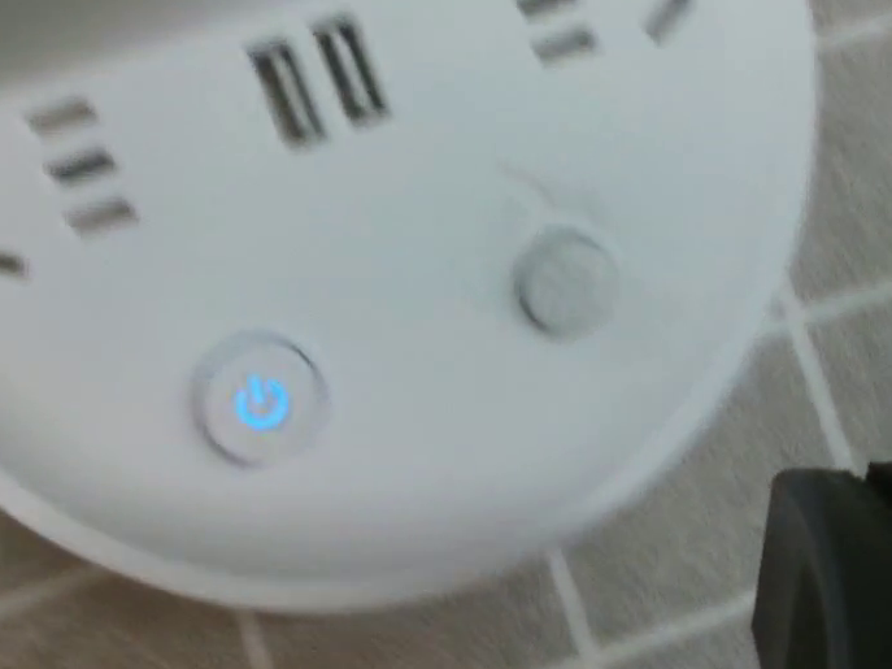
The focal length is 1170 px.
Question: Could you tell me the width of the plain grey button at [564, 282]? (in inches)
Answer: Approx. 0.6 in

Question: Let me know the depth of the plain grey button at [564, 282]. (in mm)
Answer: Approx. 158 mm

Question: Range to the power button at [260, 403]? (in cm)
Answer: Approx. 15.4 cm

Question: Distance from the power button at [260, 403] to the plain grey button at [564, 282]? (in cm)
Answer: Approx. 4.4 cm

